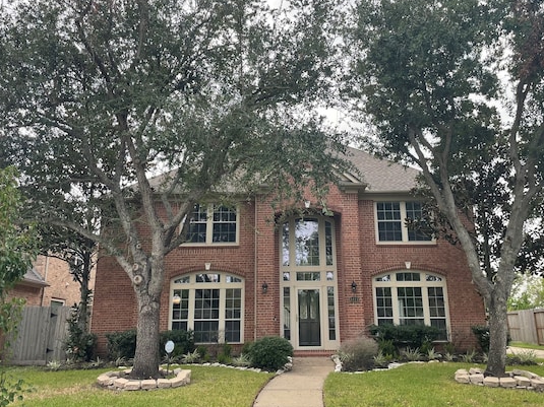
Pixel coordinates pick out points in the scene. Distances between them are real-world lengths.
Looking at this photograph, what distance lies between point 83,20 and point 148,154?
3.34 metres

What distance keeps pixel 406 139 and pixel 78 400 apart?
9451mm

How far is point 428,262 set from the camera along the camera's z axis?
15.5m

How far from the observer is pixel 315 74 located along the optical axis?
442 inches

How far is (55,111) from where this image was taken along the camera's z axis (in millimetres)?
10879

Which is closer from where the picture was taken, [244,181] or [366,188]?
[244,181]

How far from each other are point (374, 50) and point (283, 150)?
351 centimetres

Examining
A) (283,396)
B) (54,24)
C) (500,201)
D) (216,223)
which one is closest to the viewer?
(283,396)

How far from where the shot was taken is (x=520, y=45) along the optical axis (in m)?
10.1

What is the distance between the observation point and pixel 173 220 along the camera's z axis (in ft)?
36.2

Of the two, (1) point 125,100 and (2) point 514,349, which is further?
(2) point 514,349

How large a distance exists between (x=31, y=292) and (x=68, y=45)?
13.8 metres

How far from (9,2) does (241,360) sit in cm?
1071

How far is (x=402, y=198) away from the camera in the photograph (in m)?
16.1

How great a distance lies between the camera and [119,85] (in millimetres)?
10096

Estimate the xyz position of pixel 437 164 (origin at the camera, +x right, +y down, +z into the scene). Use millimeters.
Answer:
(4463, -1040, 11818)

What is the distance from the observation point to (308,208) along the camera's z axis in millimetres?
15295

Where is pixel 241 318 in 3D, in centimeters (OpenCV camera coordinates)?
(-103, 391, 1532)

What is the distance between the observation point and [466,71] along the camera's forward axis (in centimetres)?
987

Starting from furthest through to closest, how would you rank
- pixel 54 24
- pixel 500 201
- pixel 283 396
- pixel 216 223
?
pixel 216 223, pixel 500 201, pixel 54 24, pixel 283 396

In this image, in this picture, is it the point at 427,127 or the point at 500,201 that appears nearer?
the point at 427,127

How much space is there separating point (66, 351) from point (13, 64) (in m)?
8.68

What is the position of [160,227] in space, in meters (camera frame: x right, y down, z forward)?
(-2.73, 0.60, 11.09)
